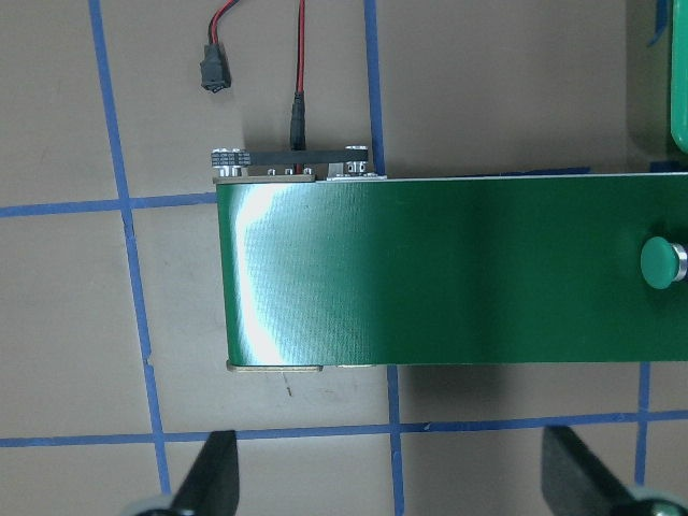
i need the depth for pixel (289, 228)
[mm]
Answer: It's 390 millimeters away.
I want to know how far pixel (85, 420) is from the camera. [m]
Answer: 0.509 meters from the camera.
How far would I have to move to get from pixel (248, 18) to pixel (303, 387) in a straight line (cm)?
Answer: I'd say 34.3 centimeters.
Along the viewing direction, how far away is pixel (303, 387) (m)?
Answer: 0.492 meters.
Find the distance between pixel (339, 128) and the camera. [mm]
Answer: Roughly 445 millimeters from the viewpoint.
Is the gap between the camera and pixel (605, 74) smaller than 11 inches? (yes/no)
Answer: no
